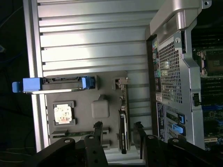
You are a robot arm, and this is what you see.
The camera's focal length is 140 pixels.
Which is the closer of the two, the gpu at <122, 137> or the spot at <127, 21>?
The gpu at <122, 137>
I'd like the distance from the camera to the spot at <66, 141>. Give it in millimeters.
About 97 millimeters
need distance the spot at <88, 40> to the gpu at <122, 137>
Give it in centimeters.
About 25.8 centimeters
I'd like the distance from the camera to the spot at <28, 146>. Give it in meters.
About 1.255 meters
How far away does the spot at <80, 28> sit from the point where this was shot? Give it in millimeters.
About 367 millimeters
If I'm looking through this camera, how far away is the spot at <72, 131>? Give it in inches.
About 14.4 inches
